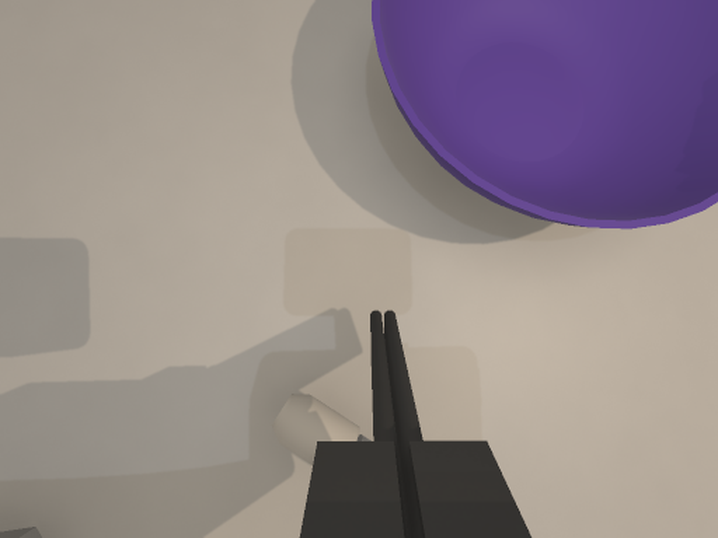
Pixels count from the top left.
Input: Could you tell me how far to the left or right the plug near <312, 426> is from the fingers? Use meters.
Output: Left by 0.028 m
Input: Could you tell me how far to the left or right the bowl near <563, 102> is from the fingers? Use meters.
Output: Right by 0.098 m
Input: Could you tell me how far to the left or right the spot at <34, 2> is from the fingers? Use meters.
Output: Left by 0.180 m
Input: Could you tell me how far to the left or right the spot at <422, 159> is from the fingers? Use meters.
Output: Right by 0.022 m
